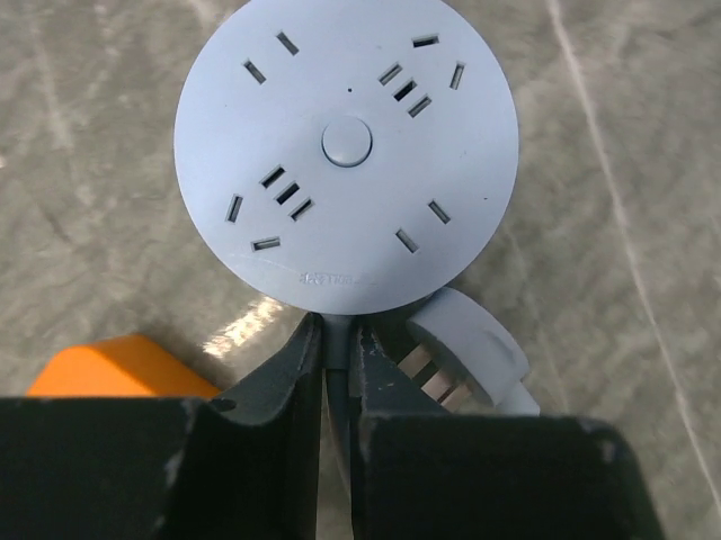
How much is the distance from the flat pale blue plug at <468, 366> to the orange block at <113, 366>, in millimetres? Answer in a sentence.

The vector from the flat pale blue plug at <468, 366> to the orange block at <113, 366> has a length of 102 mm.

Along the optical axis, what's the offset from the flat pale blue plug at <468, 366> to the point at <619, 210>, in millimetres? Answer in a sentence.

The point at <619, 210> is more remote from the camera than the flat pale blue plug at <468, 366> by 24 mm.

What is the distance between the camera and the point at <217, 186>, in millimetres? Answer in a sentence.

The depth at the point at <217, 186> is 123 mm.

